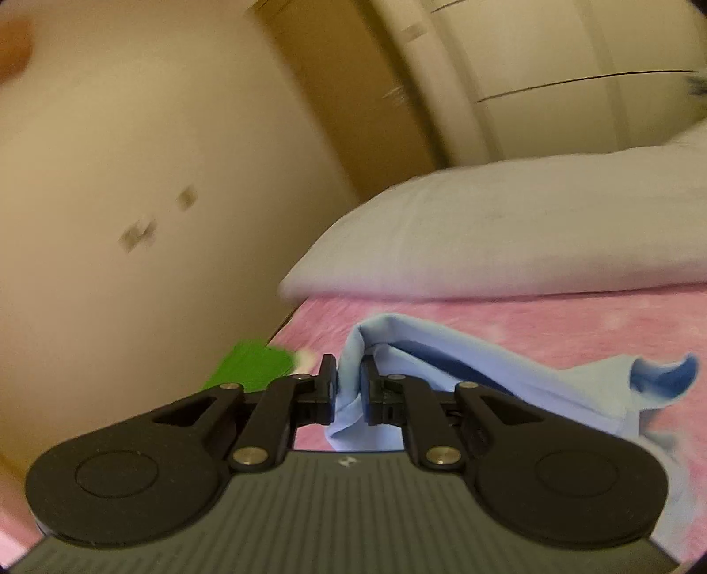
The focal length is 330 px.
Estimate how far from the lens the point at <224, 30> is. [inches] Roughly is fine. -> 54 in
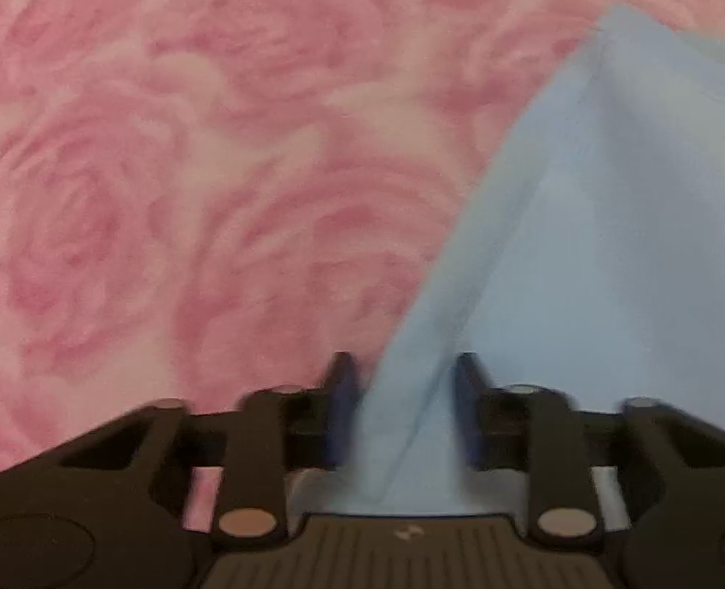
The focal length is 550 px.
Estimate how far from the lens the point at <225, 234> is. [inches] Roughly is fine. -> 7 in
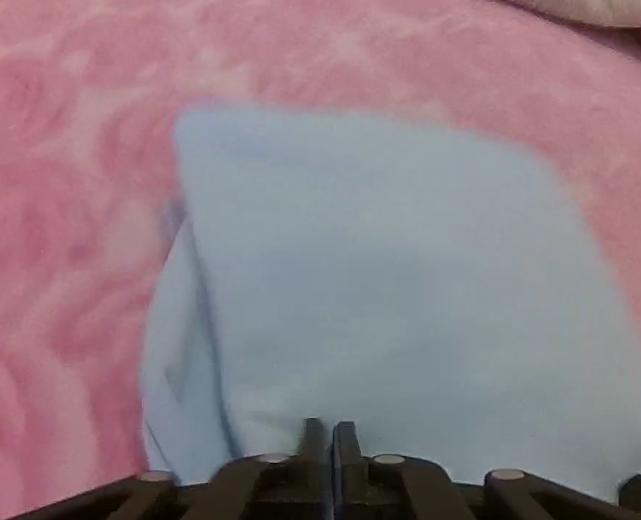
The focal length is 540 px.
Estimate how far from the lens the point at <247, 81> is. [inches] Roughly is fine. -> 15 in
